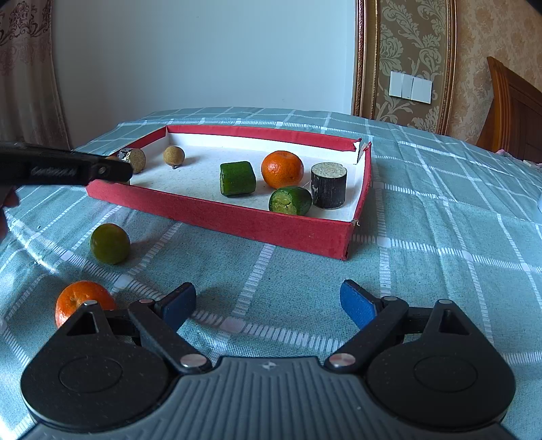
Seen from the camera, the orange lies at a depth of eleven centimetres.
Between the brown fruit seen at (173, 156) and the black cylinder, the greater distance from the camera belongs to the brown fruit.
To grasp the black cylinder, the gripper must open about three centimetres.
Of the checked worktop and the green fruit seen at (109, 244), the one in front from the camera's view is the green fruit.
